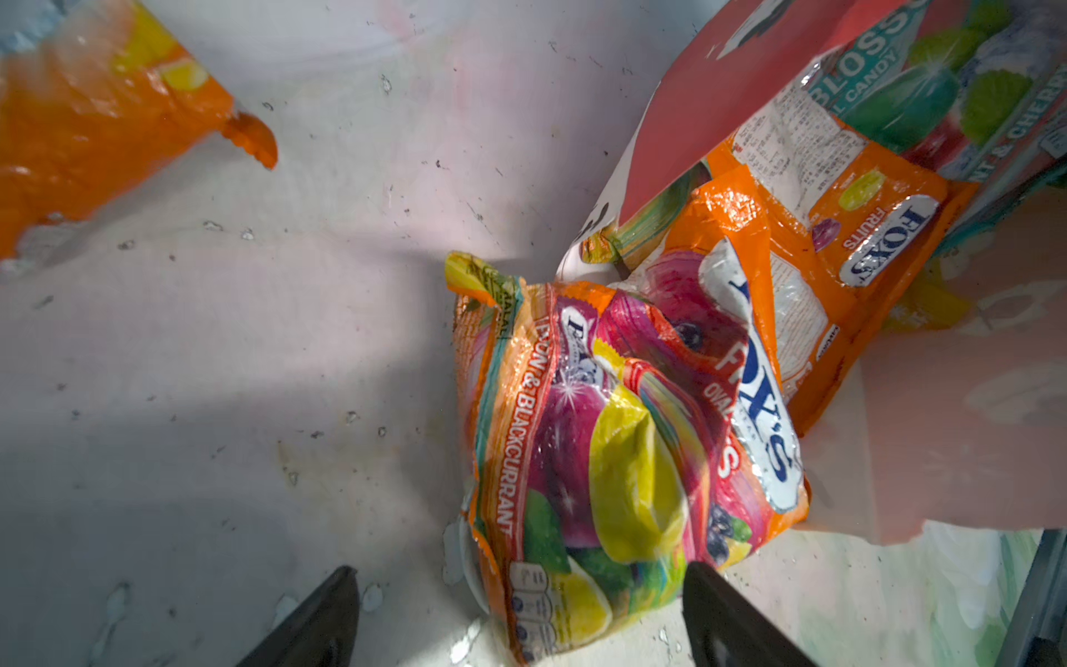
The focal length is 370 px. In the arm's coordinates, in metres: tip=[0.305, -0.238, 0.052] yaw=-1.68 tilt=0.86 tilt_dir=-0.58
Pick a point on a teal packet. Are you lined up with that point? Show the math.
Teal packet: pixel (901, 98)
Spot straight below the gripper: (504, 575)
Error right in the image ≈ 0.159 m
Error up in the image ≈ 0.170 m
Image right, in the arm's axes = (cos(yaw), sin(yaw)) = (cos(-1.68), sin(-1.68)) = (-0.109, -0.994)
Image up, in the arm's axes = (-sin(yaw), cos(yaw)) = (0.994, -0.109)
Move = error right × image right + error up × image up = 0.159 × (-0.109, -0.994) + 0.170 × (0.994, -0.109) = (0.152, -0.177) m
Goal = tip + move = (0.305, -0.238) + (0.152, -0.177) = (0.457, -0.415) m
Distance to move = √(0.152² + (-0.177)²) = 0.233 m
Lined up (within 0.02 m)? 0.233 ≥ 0.02, so no
